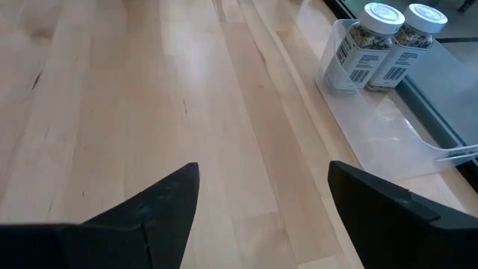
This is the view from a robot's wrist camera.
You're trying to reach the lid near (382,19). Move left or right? right
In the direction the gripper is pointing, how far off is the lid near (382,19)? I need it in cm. 18.6
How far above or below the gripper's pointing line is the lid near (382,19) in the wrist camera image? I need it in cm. up 8.2
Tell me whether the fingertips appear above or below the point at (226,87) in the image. below
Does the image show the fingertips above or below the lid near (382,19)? below
